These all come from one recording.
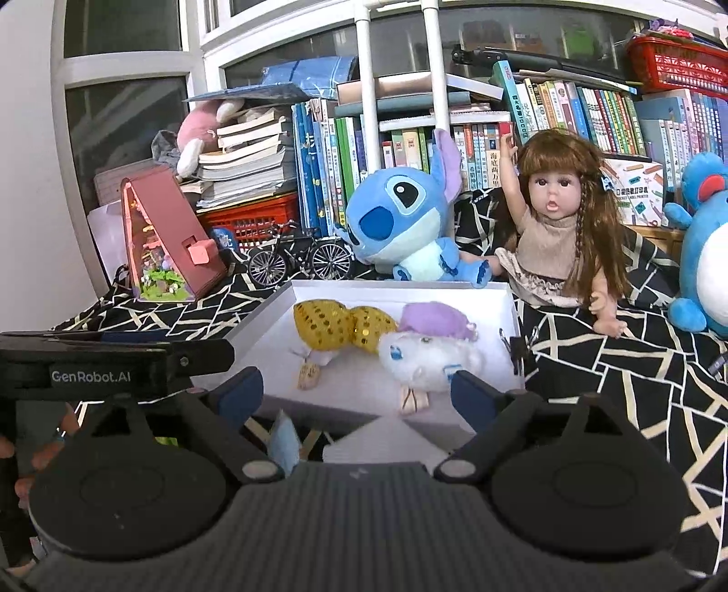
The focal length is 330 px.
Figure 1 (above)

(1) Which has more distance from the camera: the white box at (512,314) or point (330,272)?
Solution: Point (330,272).
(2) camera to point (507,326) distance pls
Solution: 13.2 inches.
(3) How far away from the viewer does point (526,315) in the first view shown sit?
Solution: 14.5 inches.
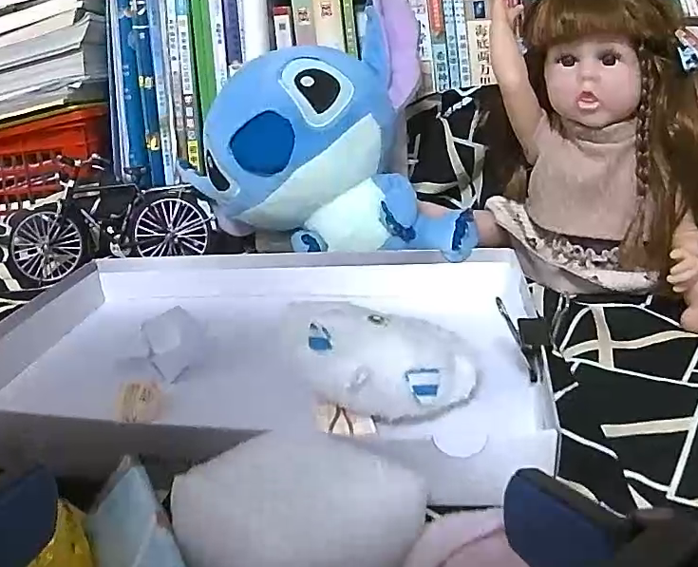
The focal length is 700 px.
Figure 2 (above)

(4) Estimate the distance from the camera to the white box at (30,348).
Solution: 16.0 inches.
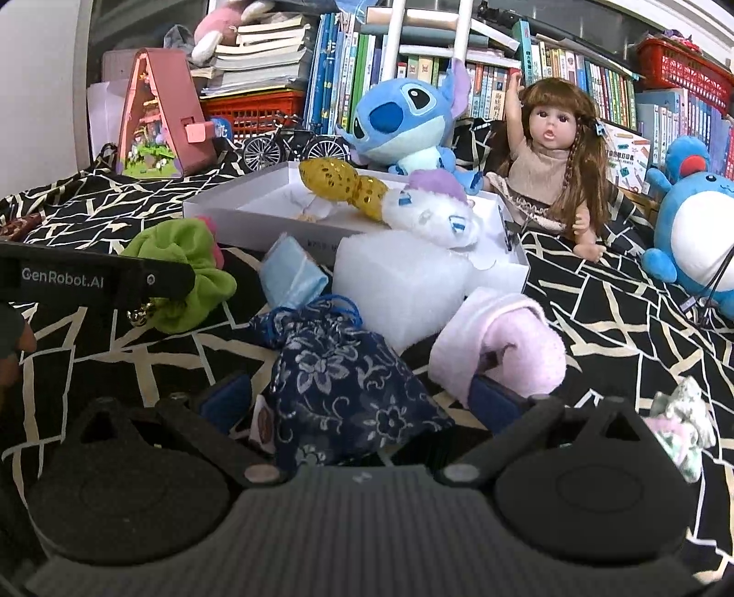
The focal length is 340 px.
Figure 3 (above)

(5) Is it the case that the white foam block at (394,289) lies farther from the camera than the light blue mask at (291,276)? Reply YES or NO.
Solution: NO.
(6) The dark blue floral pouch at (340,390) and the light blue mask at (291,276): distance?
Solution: 3.8 inches.
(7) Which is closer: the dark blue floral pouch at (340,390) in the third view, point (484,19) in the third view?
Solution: The dark blue floral pouch at (340,390) in the third view.
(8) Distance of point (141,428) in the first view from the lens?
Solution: 2.5 inches.
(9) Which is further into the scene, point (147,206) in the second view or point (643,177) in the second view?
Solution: Point (147,206) in the second view.
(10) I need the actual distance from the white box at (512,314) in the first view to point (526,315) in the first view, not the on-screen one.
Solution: 2.0 inches.
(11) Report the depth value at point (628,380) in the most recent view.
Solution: 6.9 inches.
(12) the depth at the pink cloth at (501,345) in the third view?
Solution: 5.5 inches.
